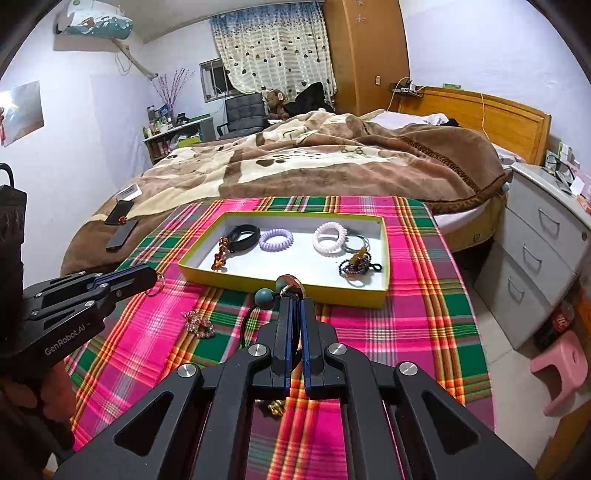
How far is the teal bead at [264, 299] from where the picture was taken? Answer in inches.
Approximately 5.3 in.
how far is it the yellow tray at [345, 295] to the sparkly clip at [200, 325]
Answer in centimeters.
Approximately 17.7 cm.
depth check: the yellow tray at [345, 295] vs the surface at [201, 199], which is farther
the surface at [201, 199]
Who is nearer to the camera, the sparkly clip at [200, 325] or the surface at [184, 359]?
The surface at [184, 359].
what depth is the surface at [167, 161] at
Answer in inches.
Its depth is about 47.7 in.
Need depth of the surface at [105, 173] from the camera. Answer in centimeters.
About 139.3 cm.
